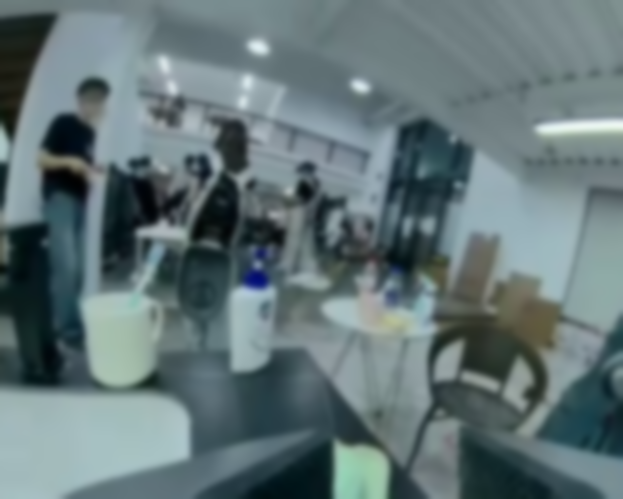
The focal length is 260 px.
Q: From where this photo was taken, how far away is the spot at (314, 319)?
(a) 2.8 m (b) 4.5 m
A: a
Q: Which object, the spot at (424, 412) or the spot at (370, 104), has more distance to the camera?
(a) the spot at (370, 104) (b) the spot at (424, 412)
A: a
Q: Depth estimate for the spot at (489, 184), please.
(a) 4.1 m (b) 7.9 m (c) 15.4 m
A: a
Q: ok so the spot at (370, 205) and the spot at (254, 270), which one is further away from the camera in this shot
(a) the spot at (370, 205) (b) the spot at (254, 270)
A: a
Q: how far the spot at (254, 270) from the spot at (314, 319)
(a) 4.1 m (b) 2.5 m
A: b
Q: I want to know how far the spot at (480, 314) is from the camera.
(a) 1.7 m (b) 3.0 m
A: b
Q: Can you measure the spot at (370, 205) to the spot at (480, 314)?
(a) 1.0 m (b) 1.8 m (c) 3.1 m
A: c
